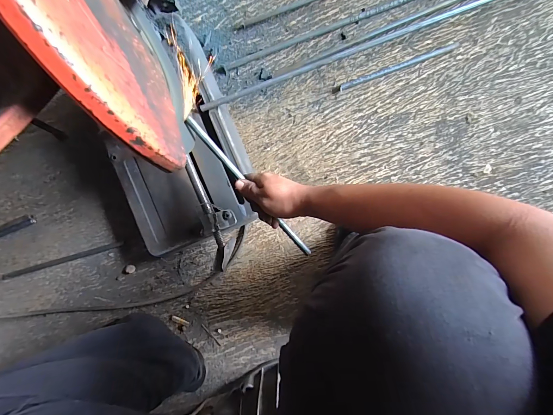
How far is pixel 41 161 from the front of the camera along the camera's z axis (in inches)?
24.54

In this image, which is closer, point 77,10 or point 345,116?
point 77,10

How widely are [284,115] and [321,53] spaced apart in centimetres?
15.3

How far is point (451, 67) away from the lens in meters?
0.563

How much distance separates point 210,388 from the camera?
611 millimetres

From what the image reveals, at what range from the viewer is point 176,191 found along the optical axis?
535mm

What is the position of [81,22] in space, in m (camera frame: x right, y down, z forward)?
(-0.138, -0.132, 0.191)

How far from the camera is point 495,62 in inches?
21.85

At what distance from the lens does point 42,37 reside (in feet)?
0.533

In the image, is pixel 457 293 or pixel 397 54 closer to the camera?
pixel 457 293

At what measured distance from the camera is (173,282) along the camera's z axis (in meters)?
0.616

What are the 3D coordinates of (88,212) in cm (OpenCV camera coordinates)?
(-43.6, 1.2, 62.2)

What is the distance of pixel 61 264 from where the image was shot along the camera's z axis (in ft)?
2.074

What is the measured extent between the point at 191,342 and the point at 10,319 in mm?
440

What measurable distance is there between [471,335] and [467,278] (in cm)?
3.3

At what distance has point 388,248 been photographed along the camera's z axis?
0.611 ft

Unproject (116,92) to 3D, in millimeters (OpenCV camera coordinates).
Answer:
(-121, -87, 203)

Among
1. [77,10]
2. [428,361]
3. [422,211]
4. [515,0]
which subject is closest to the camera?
[428,361]

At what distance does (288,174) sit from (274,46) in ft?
0.932

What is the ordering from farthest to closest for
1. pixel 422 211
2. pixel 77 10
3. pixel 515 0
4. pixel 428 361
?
1. pixel 515 0
2. pixel 422 211
3. pixel 77 10
4. pixel 428 361

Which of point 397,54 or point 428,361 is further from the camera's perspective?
point 397,54

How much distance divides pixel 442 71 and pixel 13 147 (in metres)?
0.969

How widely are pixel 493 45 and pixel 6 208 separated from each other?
1135 millimetres
